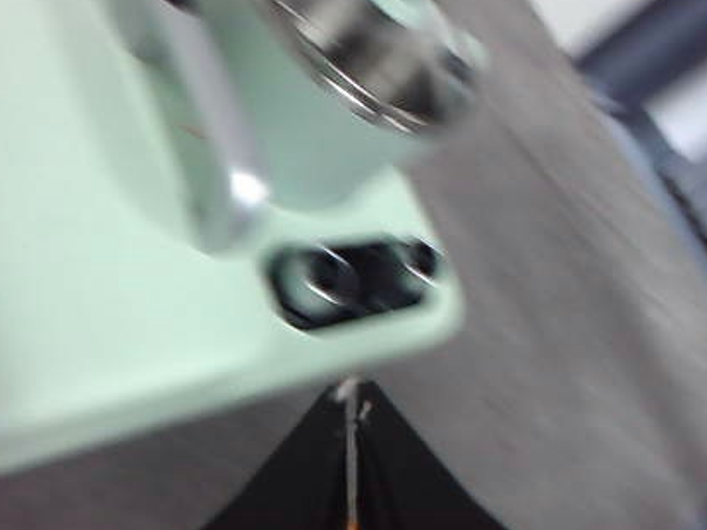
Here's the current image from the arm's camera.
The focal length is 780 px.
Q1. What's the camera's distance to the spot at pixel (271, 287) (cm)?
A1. 39.0

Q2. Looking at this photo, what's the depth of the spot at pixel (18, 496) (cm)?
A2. 32.4

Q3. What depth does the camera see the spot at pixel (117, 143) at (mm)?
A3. 328

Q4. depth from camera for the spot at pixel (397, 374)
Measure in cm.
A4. 50.8

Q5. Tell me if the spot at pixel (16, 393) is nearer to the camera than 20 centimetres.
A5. no

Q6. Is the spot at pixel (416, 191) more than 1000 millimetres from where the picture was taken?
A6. no

